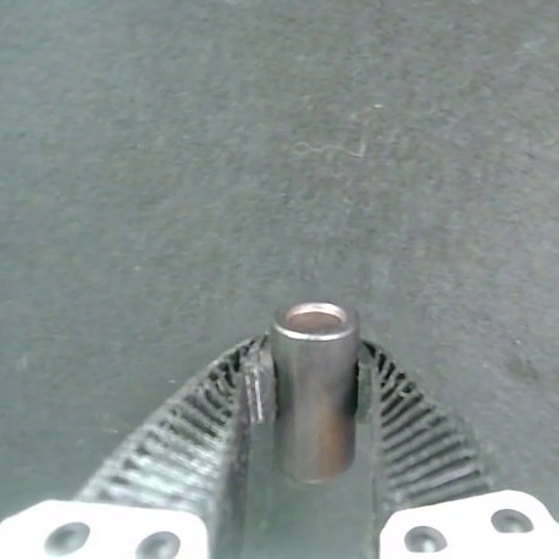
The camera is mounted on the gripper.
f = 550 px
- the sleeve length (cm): 3.9
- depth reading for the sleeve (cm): 12.0
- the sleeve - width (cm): 1.7
